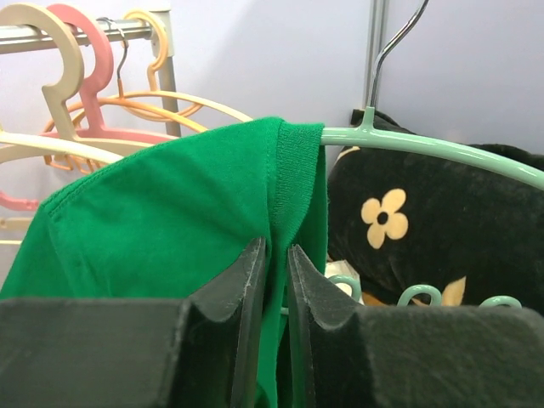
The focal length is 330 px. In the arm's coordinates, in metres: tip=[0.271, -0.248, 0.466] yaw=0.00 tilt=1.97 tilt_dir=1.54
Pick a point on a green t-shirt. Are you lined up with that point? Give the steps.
Green t-shirt: pixel (148, 227)
Spot straight below the gripper: (275, 248)
Error right in the image ≈ -0.063 m
Error up in the image ≈ 0.014 m
Image right, in the arm's axes = (cos(yaw), sin(yaw)) = (cos(0.00), sin(0.00)) = (1.000, 0.000)
Image up, in the arm's axes = (-sin(yaw), cos(yaw)) = (0.000, 1.000)
Move = error right × image right + error up × image up = -0.063 × (1.000, 0.000) + 0.014 × (0.000, 1.000) = (-0.063, 0.014) m
Target = tip + move = (0.271, -0.248) + (-0.063, 0.014) = (0.208, -0.234) m
Distance to move = √((-0.063)² + 0.014²) = 0.065 m
Lined up (within 0.02 m)? 0.065 ≥ 0.02, so no
